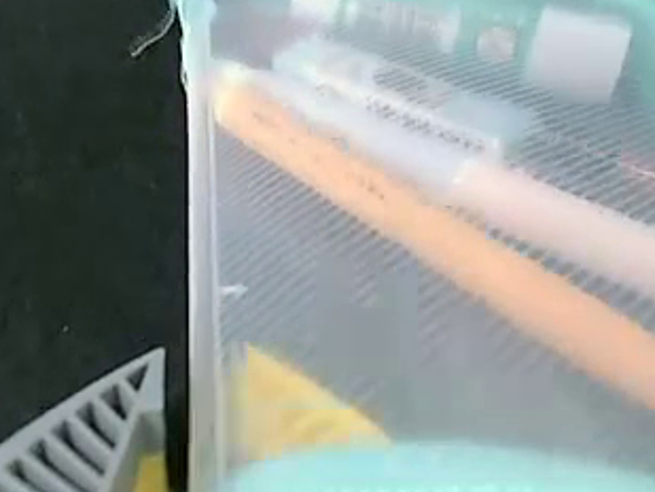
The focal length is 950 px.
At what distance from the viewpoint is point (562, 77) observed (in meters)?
0.224

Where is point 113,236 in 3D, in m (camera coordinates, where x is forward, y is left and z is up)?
(0.281, 0.064, 0.003)

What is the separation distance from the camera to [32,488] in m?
0.104

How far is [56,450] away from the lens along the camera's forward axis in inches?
4.30

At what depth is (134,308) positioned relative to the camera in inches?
10.94

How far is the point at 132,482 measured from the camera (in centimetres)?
11.4

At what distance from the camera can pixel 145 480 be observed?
0.388ft

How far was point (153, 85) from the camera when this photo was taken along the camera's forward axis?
0.934 feet

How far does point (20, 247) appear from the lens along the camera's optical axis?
0.282m

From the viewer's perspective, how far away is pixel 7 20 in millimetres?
290

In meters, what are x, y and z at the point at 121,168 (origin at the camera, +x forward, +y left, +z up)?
(0.283, 0.062, 0.023)
